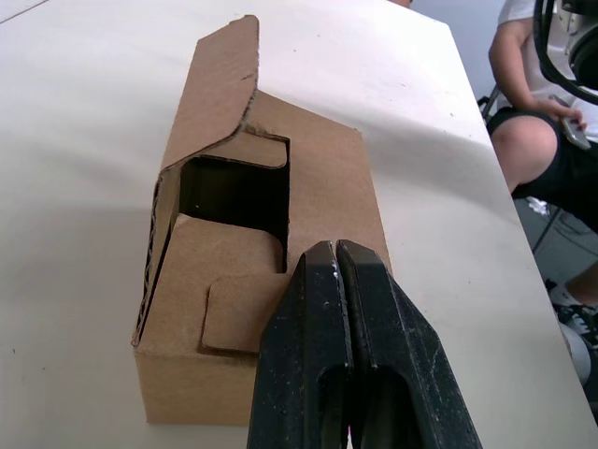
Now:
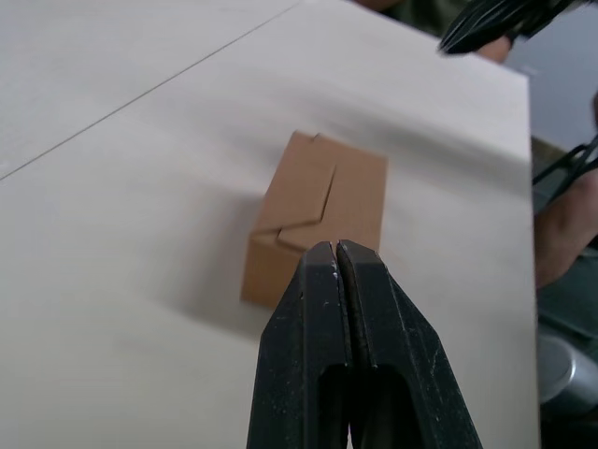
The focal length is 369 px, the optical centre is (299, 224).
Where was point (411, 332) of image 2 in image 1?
on the gripper
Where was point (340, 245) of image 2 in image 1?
on the gripper
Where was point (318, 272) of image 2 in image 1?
on the gripper
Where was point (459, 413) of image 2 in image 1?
on the gripper
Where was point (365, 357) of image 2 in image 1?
on the gripper
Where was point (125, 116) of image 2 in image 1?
out of view
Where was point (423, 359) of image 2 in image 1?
on the gripper
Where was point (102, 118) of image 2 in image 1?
out of view
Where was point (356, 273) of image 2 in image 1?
on the gripper
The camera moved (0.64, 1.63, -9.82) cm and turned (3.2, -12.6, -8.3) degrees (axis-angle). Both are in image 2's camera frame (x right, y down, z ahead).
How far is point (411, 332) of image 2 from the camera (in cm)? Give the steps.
Match in image 1: it moves with the camera, so can't triangulate
Depth by eye: about 6.2 cm
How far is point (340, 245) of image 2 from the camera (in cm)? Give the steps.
Match in image 1: it moves with the camera, so can't triangulate
Depth by eye: about 8.7 cm
